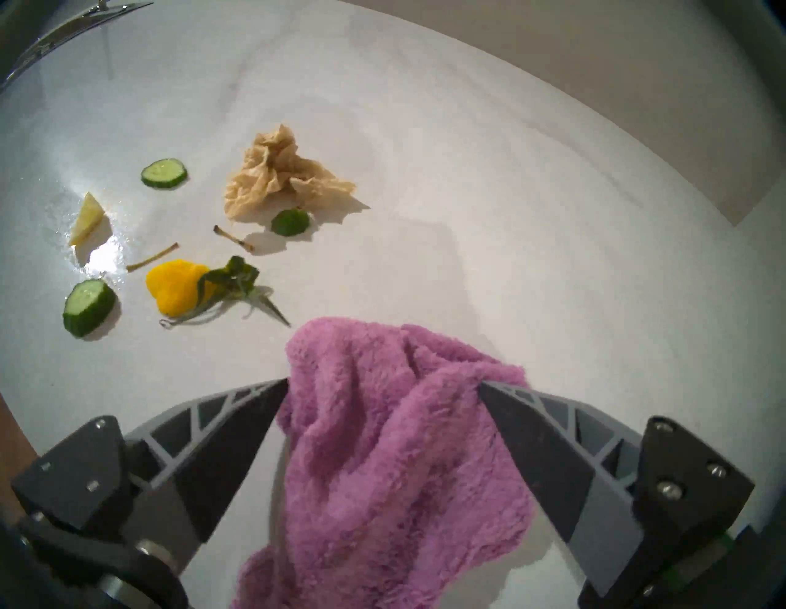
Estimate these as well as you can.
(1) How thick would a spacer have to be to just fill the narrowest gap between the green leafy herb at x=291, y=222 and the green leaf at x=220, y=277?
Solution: 4.2 cm
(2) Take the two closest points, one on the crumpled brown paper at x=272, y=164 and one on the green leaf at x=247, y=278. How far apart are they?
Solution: 3.4 cm
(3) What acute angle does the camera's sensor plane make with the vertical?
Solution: 56°
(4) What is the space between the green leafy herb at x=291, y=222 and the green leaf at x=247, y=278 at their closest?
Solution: 3.3 cm
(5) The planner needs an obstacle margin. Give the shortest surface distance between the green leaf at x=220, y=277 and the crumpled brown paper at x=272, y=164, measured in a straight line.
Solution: 3.6 cm
